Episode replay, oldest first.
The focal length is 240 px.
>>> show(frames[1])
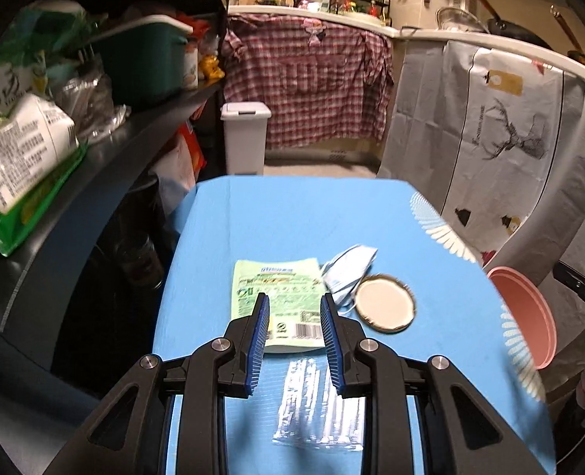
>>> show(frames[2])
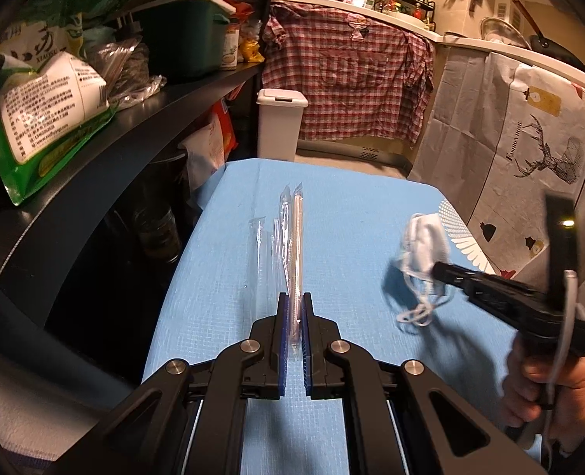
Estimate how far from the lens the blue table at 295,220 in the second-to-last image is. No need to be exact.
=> 359 mm.
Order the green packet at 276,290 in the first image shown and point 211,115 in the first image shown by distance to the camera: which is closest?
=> The green packet at 276,290 in the first image shown.
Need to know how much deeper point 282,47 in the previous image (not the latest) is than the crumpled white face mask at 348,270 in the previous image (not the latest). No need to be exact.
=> 549 mm.
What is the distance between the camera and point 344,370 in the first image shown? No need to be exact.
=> 68 mm.
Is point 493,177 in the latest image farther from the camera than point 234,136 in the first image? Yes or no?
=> No.
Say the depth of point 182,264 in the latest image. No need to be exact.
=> 246 mm.
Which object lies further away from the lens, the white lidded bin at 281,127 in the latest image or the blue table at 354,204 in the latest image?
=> The white lidded bin.
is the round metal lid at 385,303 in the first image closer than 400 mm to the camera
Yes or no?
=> Yes.
